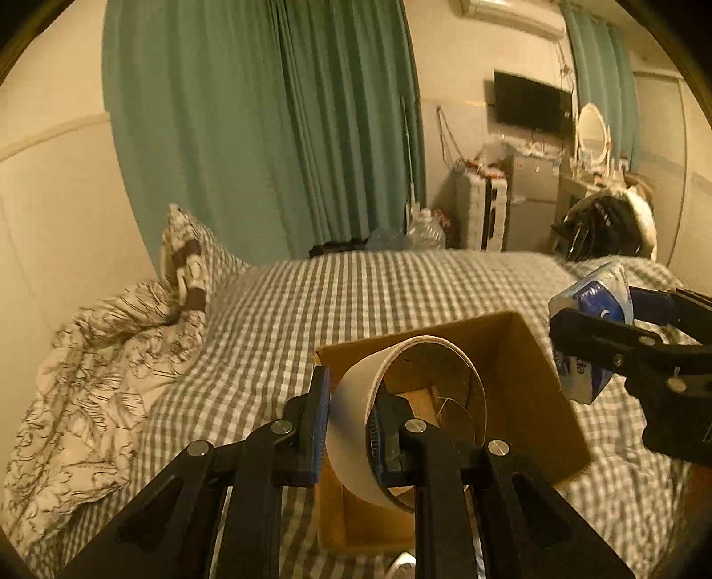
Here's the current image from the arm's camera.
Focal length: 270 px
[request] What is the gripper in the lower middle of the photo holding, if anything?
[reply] It is holding a wide, pale ring that looks like a roll of tape.
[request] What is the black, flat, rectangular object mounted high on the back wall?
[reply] A TV
[request] what is distance of the point at <562, 168> to the camera
[reply] About 55.1 in from the camera.
[request] I want to know how far the open cardboard box at <530, 383> is from the wide tape roll at <356, 414>.
[reply] 9.0 in or so.
[request] Taking the point at <190, 189> as the reference, how far behind it is the point at <248, 189> in depth?
[reply] Estimated 14.2 in.
[request] Are the camera and the open cardboard box at <530, 383> less than 12 in apart?
[reply] yes
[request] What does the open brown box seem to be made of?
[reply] The open brown box seems to be made of cardboard.
